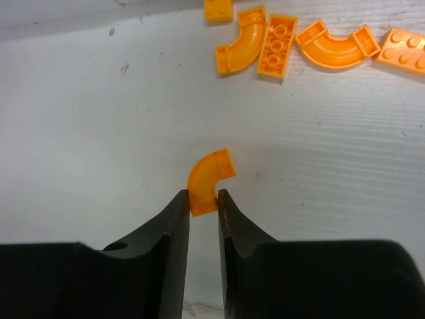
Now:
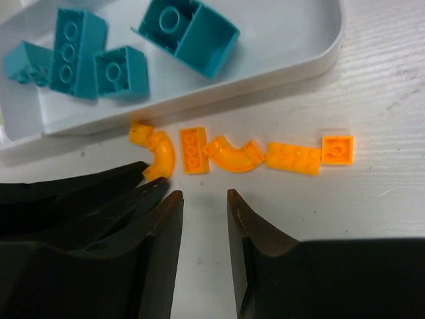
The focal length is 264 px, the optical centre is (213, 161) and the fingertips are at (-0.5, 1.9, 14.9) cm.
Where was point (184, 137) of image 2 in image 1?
[274, 26]
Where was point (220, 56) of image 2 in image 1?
out of view
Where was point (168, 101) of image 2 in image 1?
out of view
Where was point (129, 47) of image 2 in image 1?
out of view
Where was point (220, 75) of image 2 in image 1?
out of view
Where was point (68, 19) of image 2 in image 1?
out of view
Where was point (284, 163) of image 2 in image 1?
[407, 58]
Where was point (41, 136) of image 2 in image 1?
out of view
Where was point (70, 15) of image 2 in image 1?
out of view
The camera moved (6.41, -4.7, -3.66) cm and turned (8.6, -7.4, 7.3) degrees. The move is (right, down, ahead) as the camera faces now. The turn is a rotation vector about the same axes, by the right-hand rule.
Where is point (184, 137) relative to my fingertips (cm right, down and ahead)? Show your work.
Match in image 1: (274, 26)
Lens distortion: small
Without the rotation = (274, 26) rotated by (-8.6, 7.4, -7.3) degrees = (291, 61)
Parallax in x = 291 - 184 = 107 px
Pixels from centre = 291 - 213 = 78 px
Depth = (focal length * move right - pixels from centre * move ahead) / parallax = (264 * 6.41 - 78 * (-3.66)) / 107 = (1692.24 - (-285.48)) / 107 = 1977.72 / 107 = 18.5 cm
Right of the camera = (x - centre x) * depth / focal length = (184 - 213) * 18.5 / 264 = -2.0 cm
Down from the camera = (y - centre y) * depth / focal length = (137 - 161) * 18.5 / 264 = -1.7 cm
From the fingertips = (right, down, depth) - fingertips = (-2.0, -1.7, 18.5) - (-0.5, 1.9, 14.9) = (-1.5, -3.6, 3.6) cm
Would closing now pinch that exact spot? no
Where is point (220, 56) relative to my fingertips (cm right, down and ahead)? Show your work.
Match in image 1: out of view, so can't triangulate
Estimated depth: about 15.8 cm
Right of the camera = (x - centre x) * depth / focal length = (220 - 213) * 15.8 / 264 = 0.4 cm
Down from the camera = (y - centre y) * depth / focal length = (56 - 161) * 15.8 / 264 = -6.3 cm
From the fingertips = (right, down, depth) - fingertips = (0.4, -6.3, 15.8) - (-0.5, 1.9, 14.9) = (0.9, -8.2, 0.9) cm
Would closing now pinch that exact spot? no
